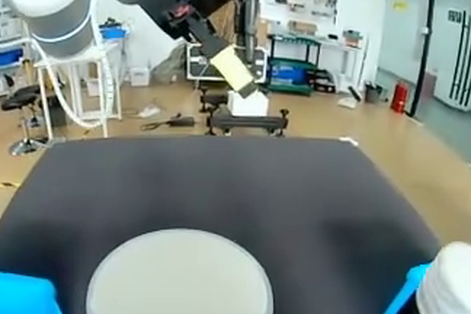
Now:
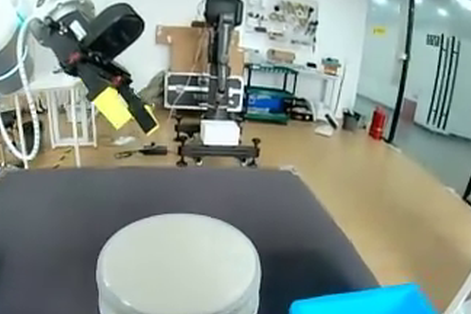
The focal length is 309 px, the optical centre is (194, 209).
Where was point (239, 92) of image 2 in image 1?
[262, 63]
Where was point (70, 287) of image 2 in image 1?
hidden
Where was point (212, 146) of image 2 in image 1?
[241, 116]
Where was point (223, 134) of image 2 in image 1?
[251, 105]
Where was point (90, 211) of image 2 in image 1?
[166, 181]
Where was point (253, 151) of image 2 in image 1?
[281, 122]
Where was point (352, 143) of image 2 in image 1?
[374, 115]
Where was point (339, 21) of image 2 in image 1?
out of view
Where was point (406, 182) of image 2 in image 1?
[429, 157]
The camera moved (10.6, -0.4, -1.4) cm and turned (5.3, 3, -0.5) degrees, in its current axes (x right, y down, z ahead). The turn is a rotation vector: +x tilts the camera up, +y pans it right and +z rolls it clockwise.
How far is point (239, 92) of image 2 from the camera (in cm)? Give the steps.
Same point in image 1: (262, 63)
Lens distortion: too large to triangulate
Depth ≈ 337.3 cm
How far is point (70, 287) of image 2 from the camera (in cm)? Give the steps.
Same point in image 1: hidden, so can't triangulate
Depth ≈ 35.8 cm
